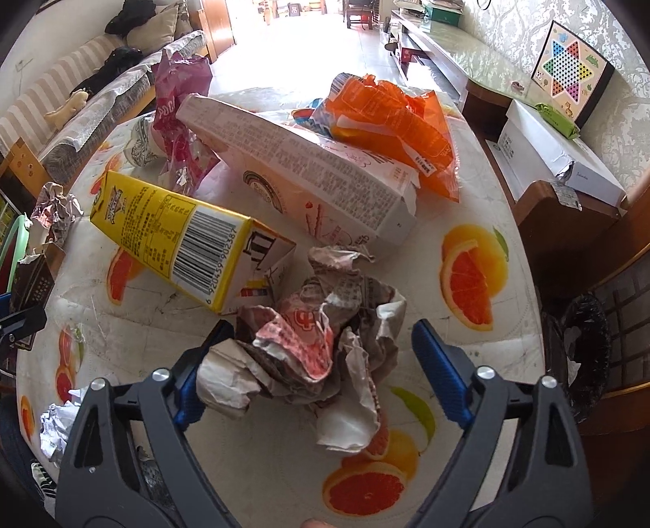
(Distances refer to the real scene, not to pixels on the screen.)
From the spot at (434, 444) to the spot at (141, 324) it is 18.8 centimeters.
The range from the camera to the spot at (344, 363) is 7.9 centimeters.
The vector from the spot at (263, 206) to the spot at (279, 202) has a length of 2.7 centimeters.
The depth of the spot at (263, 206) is 16.6 centimeters.
